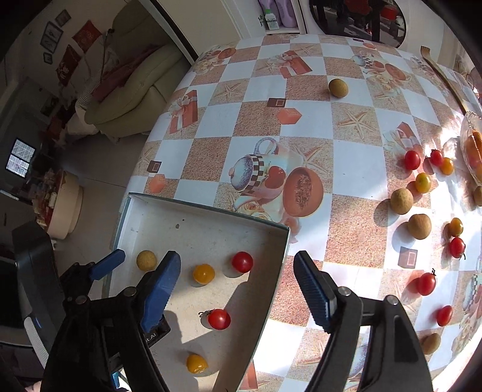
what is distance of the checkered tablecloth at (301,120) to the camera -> ~201 millimetres
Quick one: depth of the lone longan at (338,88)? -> ~174 millimetres
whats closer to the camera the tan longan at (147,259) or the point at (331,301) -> the point at (331,301)
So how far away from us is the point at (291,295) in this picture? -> ~153 millimetres
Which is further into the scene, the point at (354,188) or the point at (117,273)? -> the point at (117,273)
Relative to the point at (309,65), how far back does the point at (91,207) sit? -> ~1138 millimetres
